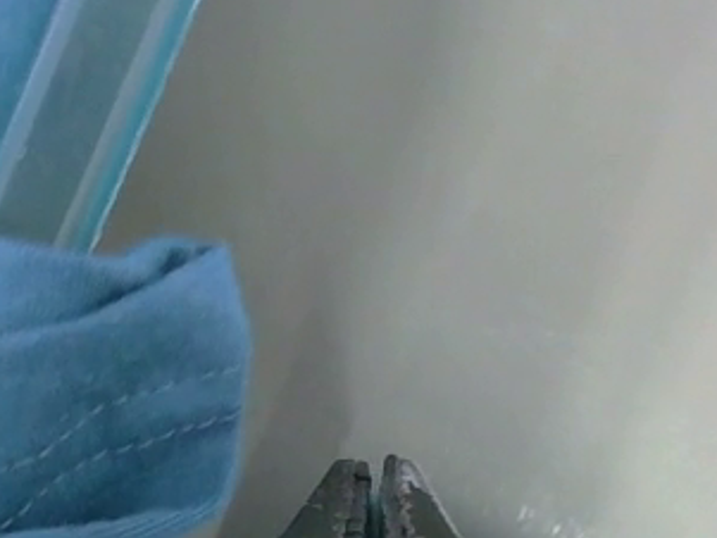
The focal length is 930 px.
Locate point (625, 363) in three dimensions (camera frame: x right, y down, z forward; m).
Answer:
(0.050, 0.018, 0.173)

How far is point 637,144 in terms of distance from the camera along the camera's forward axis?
0.172m

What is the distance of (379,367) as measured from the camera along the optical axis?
16.8 cm

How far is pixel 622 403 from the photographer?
173 mm

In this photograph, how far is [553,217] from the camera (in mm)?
171

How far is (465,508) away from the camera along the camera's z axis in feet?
0.558

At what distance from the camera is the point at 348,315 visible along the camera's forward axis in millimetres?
167

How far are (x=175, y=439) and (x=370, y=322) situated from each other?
2.88 inches

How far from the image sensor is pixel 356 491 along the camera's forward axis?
13.1 centimetres

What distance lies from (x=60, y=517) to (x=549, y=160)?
11.2cm

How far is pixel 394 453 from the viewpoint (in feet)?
0.553

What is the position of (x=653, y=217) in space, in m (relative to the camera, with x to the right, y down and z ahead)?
(0.055, -0.009, 0.173)

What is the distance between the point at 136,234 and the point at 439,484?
71 millimetres

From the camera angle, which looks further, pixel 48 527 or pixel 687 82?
pixel 687 82

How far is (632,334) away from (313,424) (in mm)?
62

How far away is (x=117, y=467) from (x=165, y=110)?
3.32 inches

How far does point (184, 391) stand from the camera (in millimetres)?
98

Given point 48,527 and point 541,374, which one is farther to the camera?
point 541,374

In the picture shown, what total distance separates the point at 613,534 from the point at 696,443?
2.4 centimetres

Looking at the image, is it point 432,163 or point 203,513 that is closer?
point 203,513

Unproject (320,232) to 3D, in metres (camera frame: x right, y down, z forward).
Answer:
(-0.007, -0.006, 0.166)
